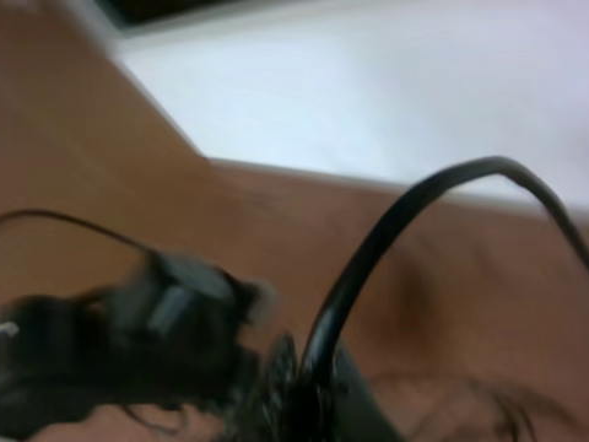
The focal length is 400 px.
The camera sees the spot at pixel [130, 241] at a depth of 1032 millimetres.
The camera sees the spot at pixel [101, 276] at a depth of 990 millimetres.
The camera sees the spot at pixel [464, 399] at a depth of 509 millimetres.
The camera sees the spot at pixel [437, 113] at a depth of 569 millimetres.
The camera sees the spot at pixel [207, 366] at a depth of 333 millimetres.
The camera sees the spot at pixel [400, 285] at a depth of 637 millimetres.
